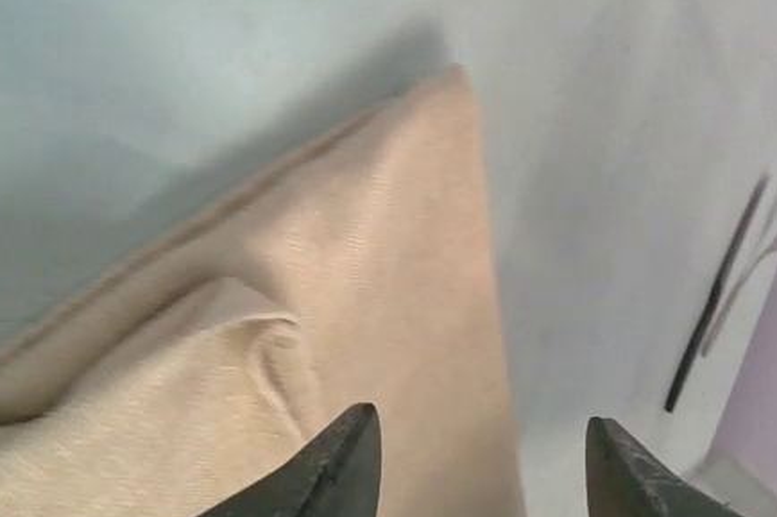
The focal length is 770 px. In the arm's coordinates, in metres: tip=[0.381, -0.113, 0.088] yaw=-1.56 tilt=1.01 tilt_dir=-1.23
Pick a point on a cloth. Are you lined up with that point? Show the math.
Cloth: pixel (305, 306)
Going straight down, the gripper lands at: (255, 330)
Offset right in the image ≈ 0.021 m
Offset up in the image ≈ -0.006 m (measured in the arm's xy plane; from this camera angle, the point appears above the landing spot)
Image right, in the arm's axes = (cos(yaw), sin(yaw)) = (cos(-1.56), sin(-1.56)) = (0.011, -1.000)
Image up, in the arm's axes = (-sin(yaw), cos(yaw)) = (1.000, 0.011)
Move = offset right × image right + offset up × image up = 0.021 × (0.011, -1.000) + (-0.006) × (1.000, 0.011) = (-0.006, -0.021) m
New position = tip + move = (0.381, -0.113) + (-0.006, -0.021) = (0.375, -0.134) m
Length of the move = √((-0.006)² + (-0.021)²) = 0.022 m
Lined up (within 0.02 m)? 0.022 ≥ 0.02, so no
